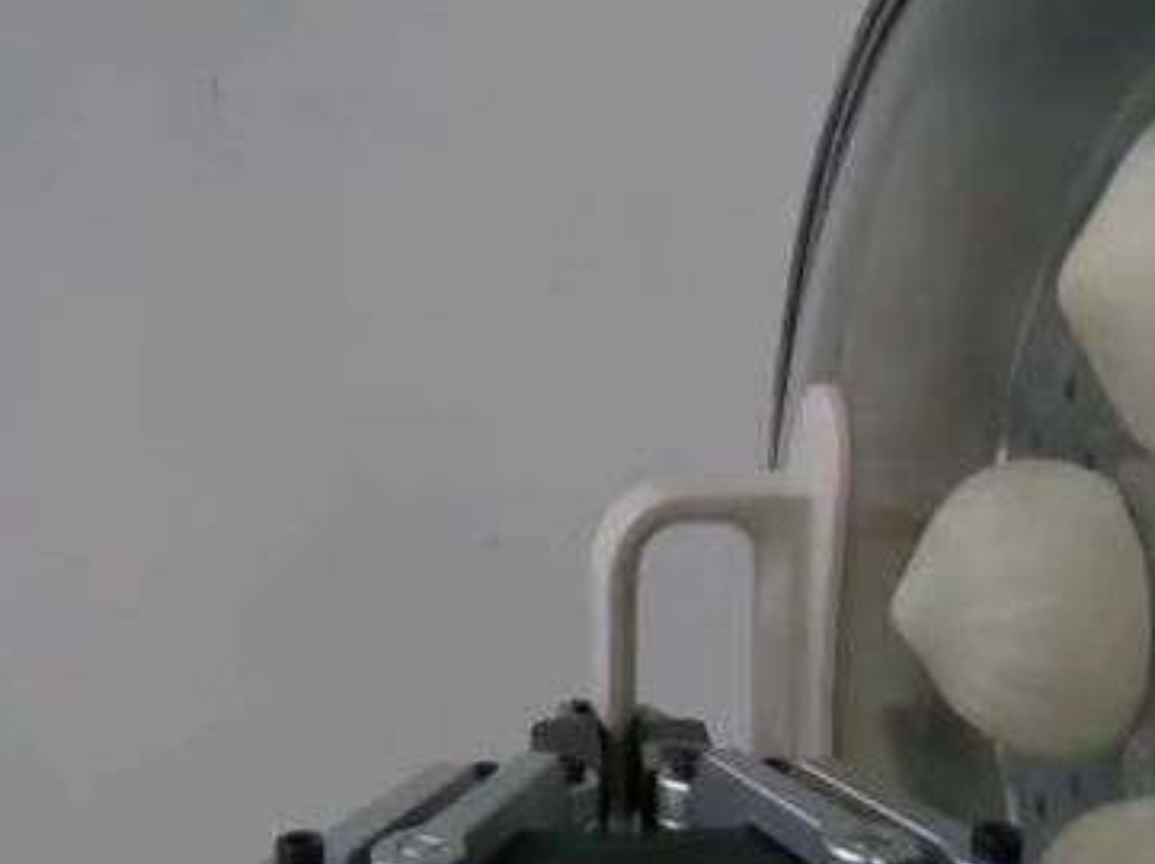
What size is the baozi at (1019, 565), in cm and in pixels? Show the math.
Actual size: about 7.7 cm
Opposite edges: (1019, 462), (1019, 750)
Apparent size = 750 - 462 = 288 px
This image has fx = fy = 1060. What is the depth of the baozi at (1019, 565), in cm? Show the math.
Distance = focal length * actual size / apparent size = 1060 * 7.7 / 288 = 28.3 cm
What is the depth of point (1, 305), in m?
0.518
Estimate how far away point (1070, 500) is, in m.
0.260
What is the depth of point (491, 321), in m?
0.524
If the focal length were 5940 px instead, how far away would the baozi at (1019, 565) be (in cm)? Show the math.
Distance = focal length * actual size / apparent size = 5940 * 7.7 / 288 = 158.8 cm
